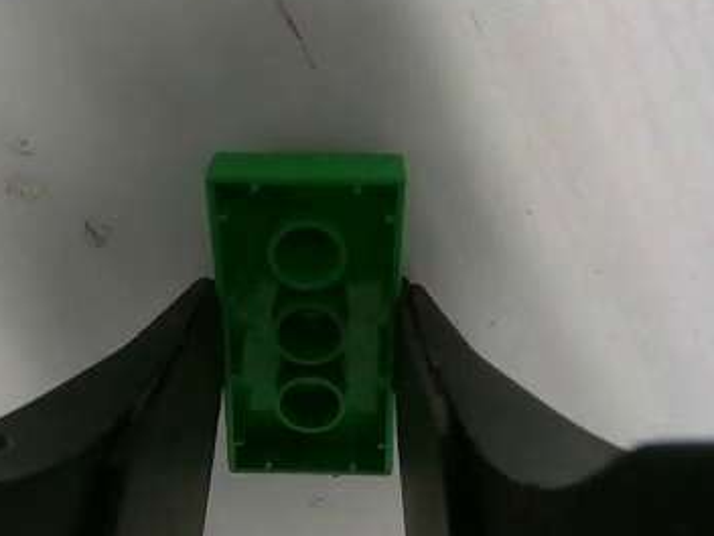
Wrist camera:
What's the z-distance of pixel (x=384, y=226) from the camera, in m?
0.131 meters
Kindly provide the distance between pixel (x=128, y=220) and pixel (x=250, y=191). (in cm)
2.8 centimeters
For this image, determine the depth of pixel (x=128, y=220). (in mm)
140 millimeters
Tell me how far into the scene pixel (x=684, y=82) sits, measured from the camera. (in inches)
5.1 inches
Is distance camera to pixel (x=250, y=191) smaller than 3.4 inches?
no
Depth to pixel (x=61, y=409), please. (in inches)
3.4 inches
